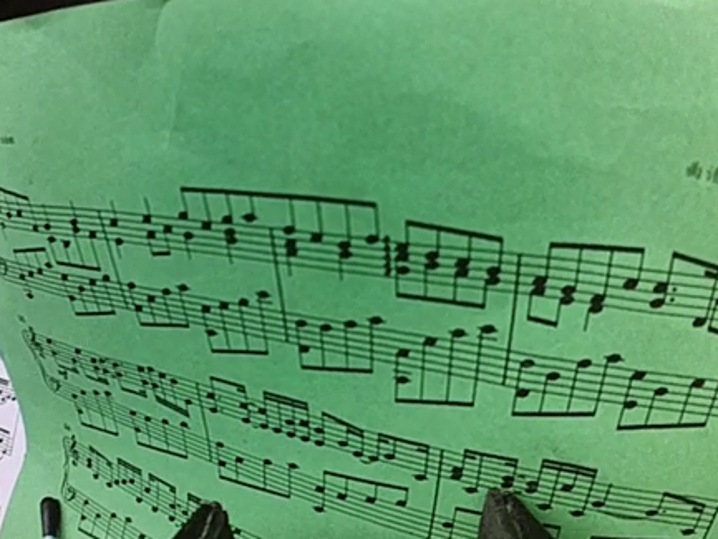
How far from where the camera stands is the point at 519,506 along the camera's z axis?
0.09 metres

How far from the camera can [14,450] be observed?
168mm

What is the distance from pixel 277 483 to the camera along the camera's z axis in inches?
5.09

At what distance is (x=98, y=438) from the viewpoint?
153 mm

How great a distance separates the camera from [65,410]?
0.16 metres

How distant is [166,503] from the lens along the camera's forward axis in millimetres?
143
